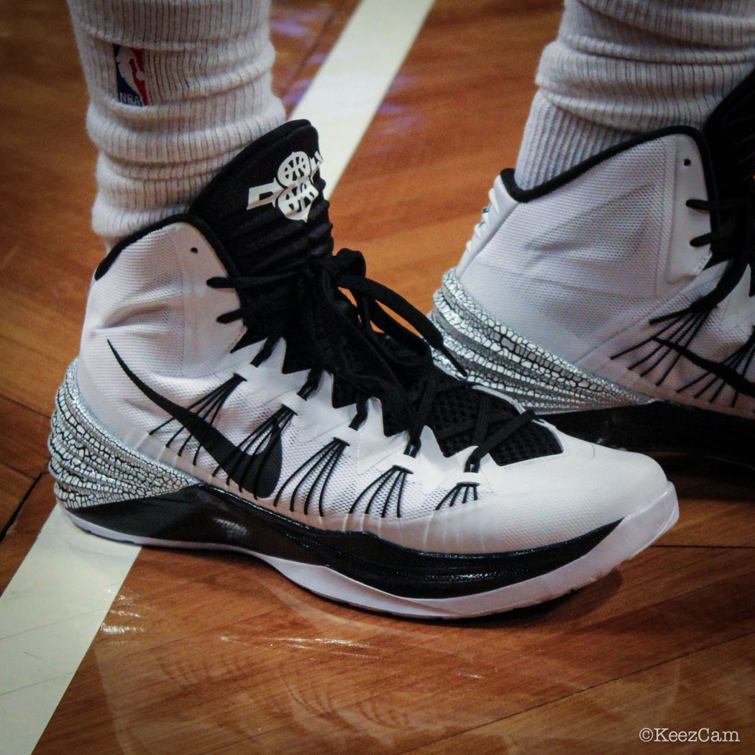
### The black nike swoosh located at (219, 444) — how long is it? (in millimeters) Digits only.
116

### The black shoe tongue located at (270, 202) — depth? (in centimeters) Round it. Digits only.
59

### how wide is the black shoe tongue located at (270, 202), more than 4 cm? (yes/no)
Yes

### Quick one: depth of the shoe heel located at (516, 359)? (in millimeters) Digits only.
700

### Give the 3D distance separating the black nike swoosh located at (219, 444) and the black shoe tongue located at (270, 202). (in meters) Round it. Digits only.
0.13

